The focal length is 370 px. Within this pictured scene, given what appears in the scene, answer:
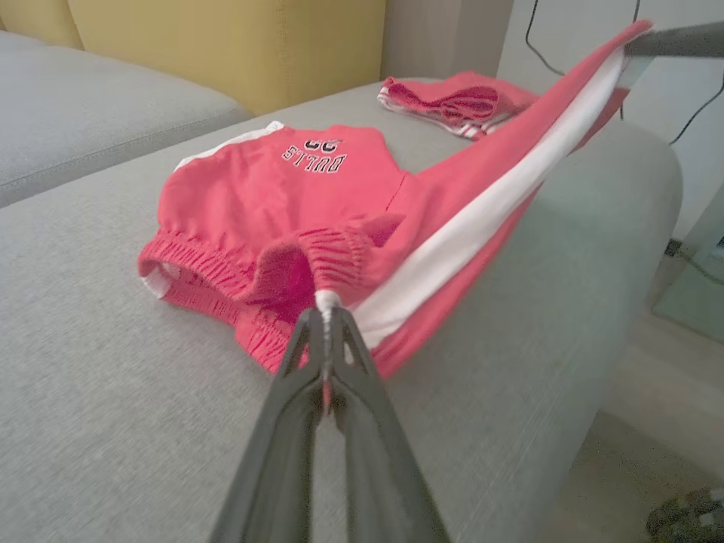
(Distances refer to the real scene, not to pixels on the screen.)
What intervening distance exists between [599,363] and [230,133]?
43.9 cm

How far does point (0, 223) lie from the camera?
28.3cm

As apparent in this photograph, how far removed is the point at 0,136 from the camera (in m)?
0.485

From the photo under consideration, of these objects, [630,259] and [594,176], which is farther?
[594,176]

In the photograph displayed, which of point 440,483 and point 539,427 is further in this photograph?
point 539,427

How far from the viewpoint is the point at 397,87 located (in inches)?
19.28

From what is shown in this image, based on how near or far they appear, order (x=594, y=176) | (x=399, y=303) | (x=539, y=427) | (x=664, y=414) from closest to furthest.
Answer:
(x=399, y=303), (x=539, y=427), (x=594, y=176), (x=664, y=414)

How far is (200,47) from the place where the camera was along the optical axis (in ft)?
2.505

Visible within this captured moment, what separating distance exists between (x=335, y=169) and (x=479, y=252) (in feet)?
0.698

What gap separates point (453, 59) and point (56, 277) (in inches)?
33.44

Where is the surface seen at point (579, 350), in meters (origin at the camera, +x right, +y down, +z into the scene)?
(0.149, 0.054, 0.270)

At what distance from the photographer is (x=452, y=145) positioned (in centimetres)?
42.6

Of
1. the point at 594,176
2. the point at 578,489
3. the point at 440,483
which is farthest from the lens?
the point at 578,489

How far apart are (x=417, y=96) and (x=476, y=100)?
8.0 cm

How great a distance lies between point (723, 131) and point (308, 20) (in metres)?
0.947

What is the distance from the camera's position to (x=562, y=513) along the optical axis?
52.1cm

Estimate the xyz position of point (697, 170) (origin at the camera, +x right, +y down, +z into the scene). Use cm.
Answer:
(80.3, -24.2, 93.1)

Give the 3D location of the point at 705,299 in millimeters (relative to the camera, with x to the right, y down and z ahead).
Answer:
(714, 57, 818)

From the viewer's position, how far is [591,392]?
26.2cm

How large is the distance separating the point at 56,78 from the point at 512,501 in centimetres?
101.8

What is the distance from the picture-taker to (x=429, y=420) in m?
0.202

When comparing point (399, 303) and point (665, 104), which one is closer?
point (399, 303)

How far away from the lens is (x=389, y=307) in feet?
0.436
